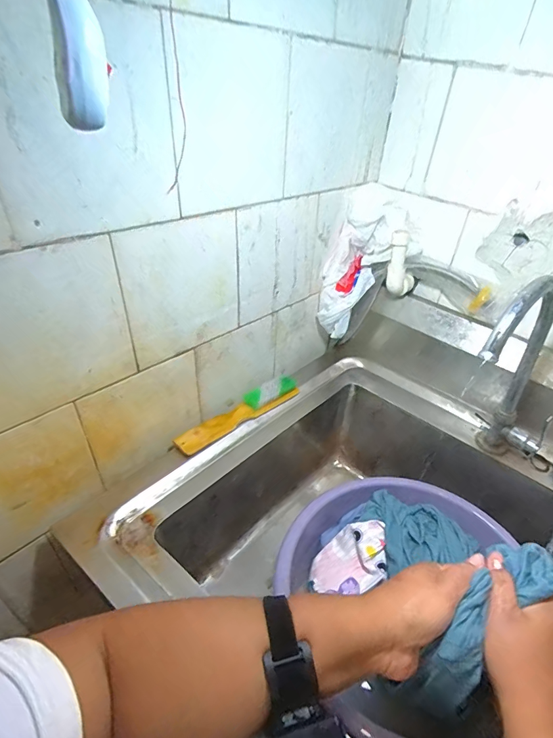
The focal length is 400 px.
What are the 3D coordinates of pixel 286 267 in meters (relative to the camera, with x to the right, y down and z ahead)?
(0.016, -0.137, 0.577)

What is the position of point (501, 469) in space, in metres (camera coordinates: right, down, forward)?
(0.340, 0.153, 0.568)

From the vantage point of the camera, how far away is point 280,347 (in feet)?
2.130

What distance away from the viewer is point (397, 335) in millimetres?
763

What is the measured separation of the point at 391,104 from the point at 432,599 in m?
0.641

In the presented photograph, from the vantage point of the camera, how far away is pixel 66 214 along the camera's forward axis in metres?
0.346

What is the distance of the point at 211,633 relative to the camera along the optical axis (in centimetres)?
28.0

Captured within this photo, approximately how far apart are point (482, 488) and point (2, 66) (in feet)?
2.214

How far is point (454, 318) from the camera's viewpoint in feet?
2.046

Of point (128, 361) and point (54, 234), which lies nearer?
point (54, 234)

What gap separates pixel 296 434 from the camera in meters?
0.619

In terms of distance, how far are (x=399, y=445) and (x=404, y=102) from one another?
0.519 meters

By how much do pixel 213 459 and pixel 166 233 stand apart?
0.274 meters

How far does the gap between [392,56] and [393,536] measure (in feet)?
2.092

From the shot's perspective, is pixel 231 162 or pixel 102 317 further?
pixel 231 162

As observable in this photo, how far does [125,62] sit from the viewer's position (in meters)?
0.338

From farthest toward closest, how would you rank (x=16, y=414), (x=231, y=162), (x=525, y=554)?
1. (x=231, y=162)
2. (x=16, y=414)
3. (x=525, y=554)

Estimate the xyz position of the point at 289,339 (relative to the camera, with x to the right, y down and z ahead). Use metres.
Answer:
(0.024, -0.044, 0.661)

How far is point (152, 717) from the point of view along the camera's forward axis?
10.12 inches

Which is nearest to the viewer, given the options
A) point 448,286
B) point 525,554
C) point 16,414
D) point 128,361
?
point 525,554

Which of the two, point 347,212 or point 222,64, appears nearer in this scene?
point 222,64

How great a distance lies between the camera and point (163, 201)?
17.29 inches

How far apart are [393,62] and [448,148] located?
133 mm
